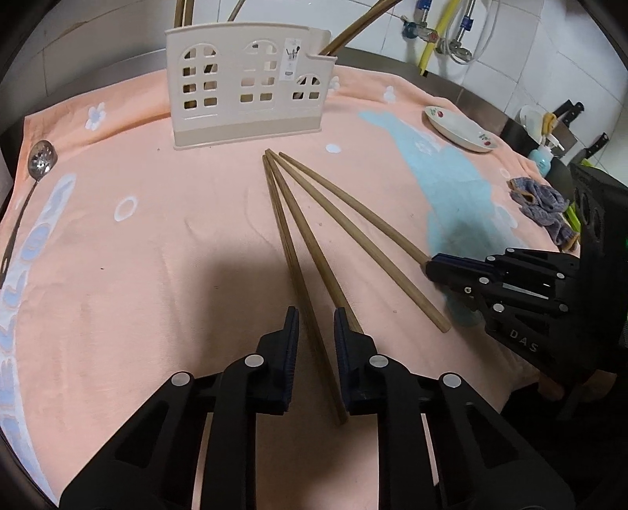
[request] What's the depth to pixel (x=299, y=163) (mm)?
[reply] 231 millimetres
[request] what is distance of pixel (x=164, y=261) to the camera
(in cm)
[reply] 14.2 centimetres
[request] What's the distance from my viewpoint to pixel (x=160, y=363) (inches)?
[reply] 4.1 inches
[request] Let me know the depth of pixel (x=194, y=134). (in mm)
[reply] 221 millimetres
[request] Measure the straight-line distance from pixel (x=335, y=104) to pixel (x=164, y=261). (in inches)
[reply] 15.4 inches
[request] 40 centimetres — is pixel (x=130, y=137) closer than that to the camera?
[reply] Yes
